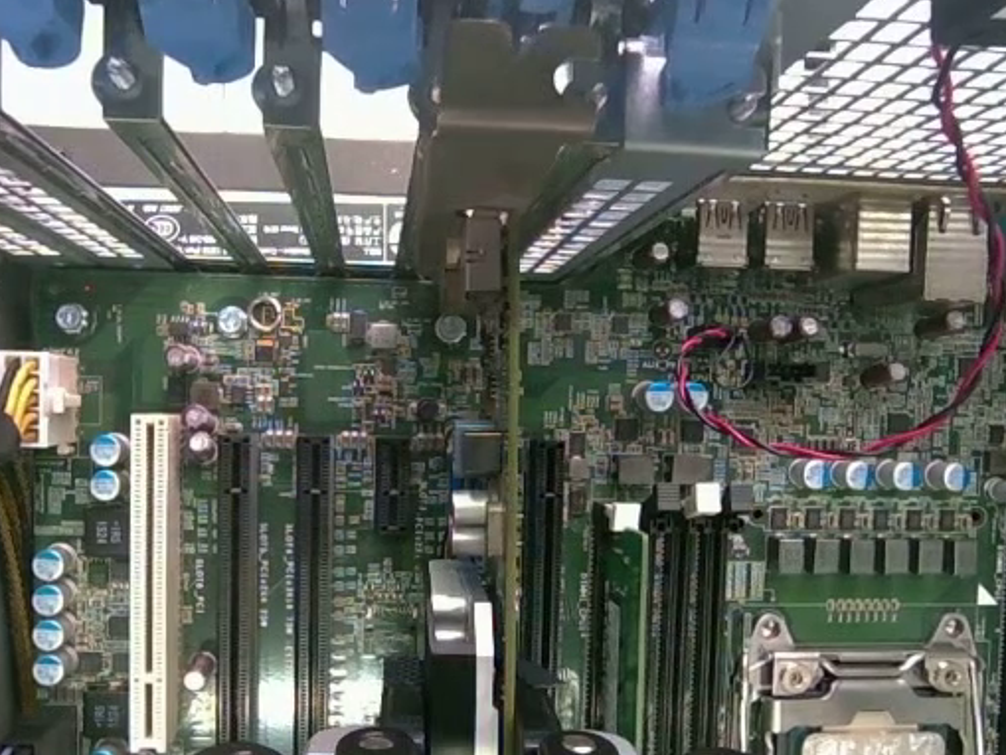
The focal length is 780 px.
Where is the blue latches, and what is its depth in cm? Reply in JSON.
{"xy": [192, 6], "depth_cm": 8.6}
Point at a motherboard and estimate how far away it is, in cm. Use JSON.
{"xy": [331, 352], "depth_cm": 20.9}
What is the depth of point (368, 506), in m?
0.21
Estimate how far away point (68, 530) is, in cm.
20.4
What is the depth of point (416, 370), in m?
0.21
